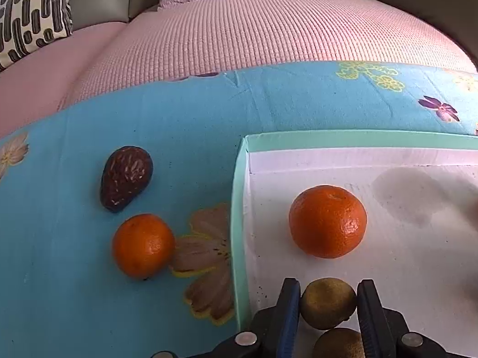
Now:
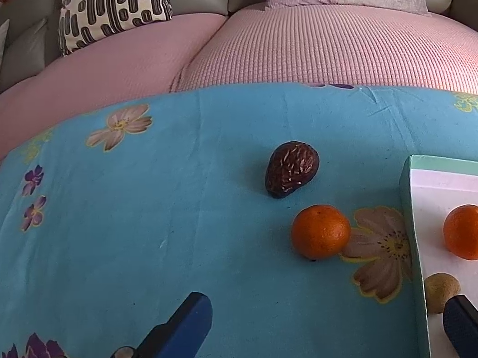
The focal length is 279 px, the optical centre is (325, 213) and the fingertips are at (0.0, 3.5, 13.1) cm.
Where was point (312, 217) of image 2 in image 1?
[124, 231]
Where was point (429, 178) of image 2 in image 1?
[281, 160]
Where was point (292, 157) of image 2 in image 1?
[117, 165]
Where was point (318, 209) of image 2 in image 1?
[133, 221]
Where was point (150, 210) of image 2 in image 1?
[19, 243]
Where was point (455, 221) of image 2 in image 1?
[298, 211]
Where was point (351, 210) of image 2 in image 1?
[187, 215]
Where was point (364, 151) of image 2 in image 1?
[211, 142]
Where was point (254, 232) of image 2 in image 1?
[95, 255]
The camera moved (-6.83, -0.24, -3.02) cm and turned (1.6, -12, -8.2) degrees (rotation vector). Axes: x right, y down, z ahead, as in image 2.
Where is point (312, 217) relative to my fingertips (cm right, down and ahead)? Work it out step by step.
In image 1: (124, 231)
Lens distortion: too large to triangulate
Estimated depth ≈ 16.4 cm
Right of the camera = (x - centre x) × depth / focal length = (312 - 325) × 16.4 / 279 = -0.8 cm
Down from the camera = (y - centre y) × depth / focal length = (217 - 213) × 16.4 / 279 = 0.2 cm
From the fingertips = (right, down, depth) - fingertips = (-0.8, 0.2, 16.4) - (0.0, 3.5, 13.1) = (-0.8, -3.3, 3.3) cm
Between the fingers? no
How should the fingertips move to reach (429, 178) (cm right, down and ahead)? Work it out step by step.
In image 1: (281, 160)
Lens distortion: too large to triangulate
Estimated depth ≈ 20.6 cm
Right of the camera ≈ 8.1 cm
Down from the camera ≈ -2.7 cm
From the fingertips = (right, down, depth) - fingertips = (8.1, -2.7, 20.6) - (0.0, 3.5, 13.1) = (8.1, -6.2, 7.5) cm
Between the fingers? no
